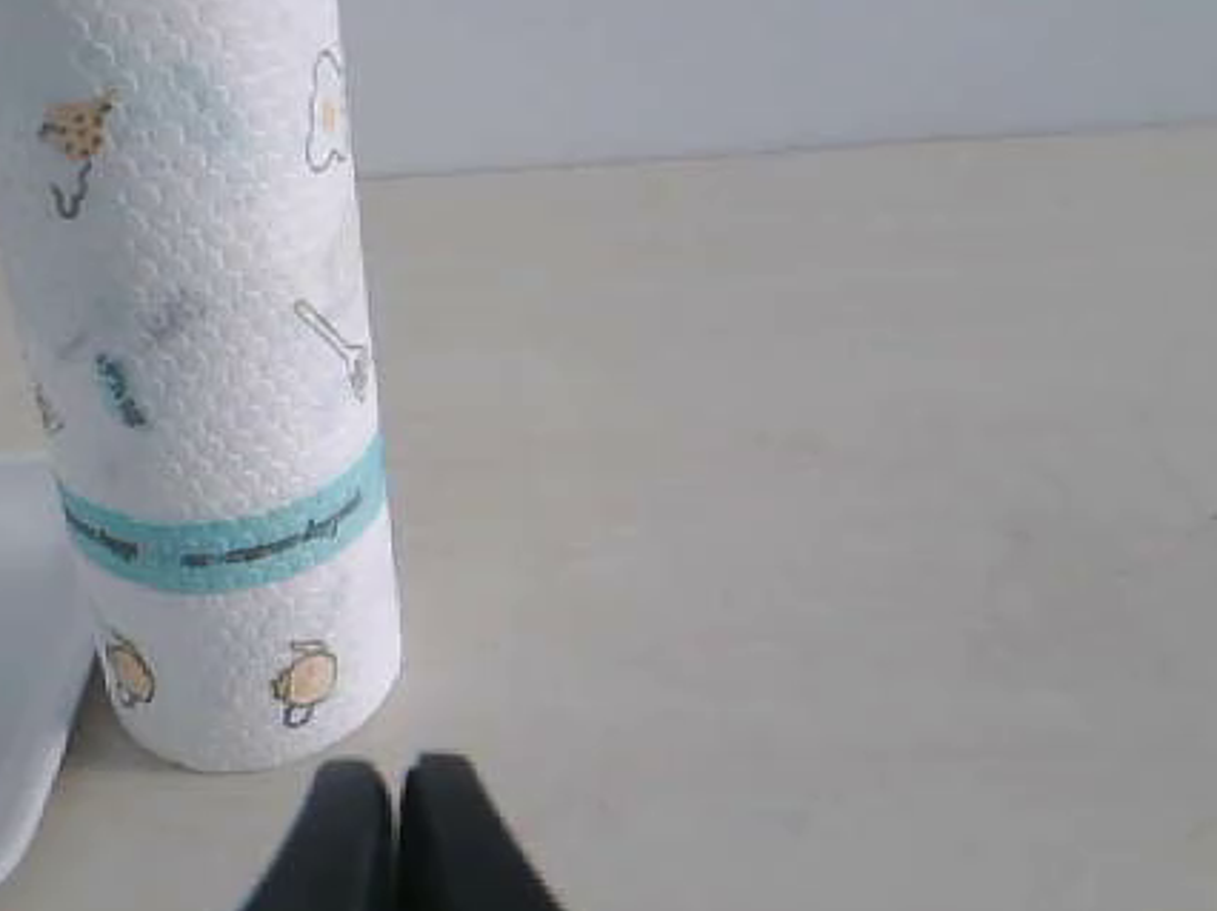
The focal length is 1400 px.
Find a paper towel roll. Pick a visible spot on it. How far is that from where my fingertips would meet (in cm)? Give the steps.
Where the fingertips would meet: at (398, 860), depth: about 12.0 cm
Paper towel roll: at (138, 7), depth: about 25.7 cm
Forward = object depth - fingertip depth = 25.7 - 12.0 = 13.7 cm
Right of the fingertips: about -4.8 cm
Down from the fingertips: about -11.9 cm
Total distance = sqrt(forward^2 + right^2 + down^2) = sqrt(13.7^2 + (-4.8)^2 + (-11.9)^2) = 18.8 cm
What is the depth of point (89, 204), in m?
0.279
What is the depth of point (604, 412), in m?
0.488
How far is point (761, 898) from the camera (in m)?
0.316
